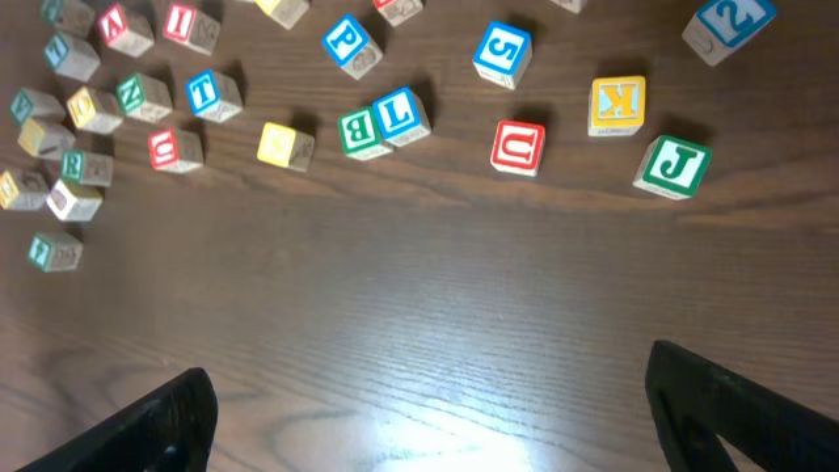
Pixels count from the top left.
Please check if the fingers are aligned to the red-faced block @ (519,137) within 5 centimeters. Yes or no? no
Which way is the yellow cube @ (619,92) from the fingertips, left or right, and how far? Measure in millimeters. 124 millimeters right
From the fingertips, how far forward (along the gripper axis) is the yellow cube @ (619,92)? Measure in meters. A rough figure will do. 0.20 meters
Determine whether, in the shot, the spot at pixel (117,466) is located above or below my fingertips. below
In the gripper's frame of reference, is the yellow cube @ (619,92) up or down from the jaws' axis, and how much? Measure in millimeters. 42 millimeters up
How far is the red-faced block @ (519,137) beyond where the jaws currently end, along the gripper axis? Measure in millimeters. 209 millimeters
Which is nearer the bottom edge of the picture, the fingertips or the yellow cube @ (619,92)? the fingertips
